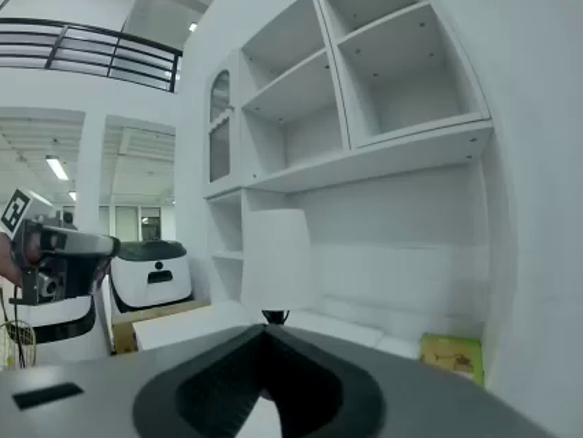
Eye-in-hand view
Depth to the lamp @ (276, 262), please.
The lamp @ (276, 262) has a depth from the camera of 34.8cm.
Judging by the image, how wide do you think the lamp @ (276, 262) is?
The real-world width of the lamp @ (276, 262) is close to 12.5cm.
